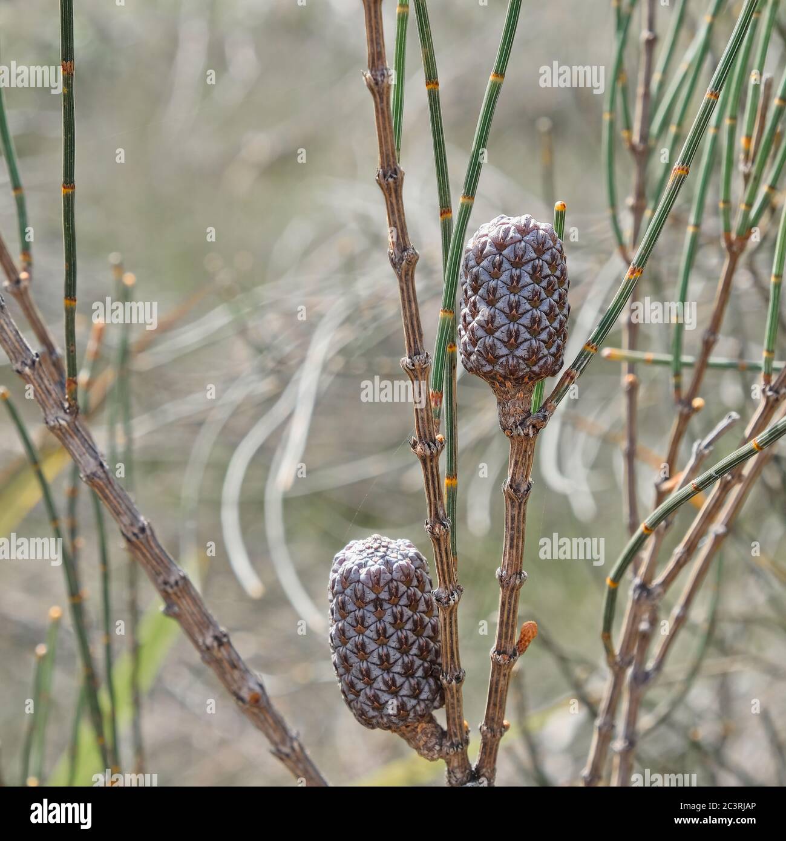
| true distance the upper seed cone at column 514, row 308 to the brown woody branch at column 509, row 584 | 3 cm |
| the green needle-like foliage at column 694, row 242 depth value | 17 cm |
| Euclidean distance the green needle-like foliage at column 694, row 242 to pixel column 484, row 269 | 6 cm |
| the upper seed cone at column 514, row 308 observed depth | 13 cm |
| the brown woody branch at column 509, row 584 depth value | 13 cm |
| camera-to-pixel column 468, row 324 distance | 13 cm |
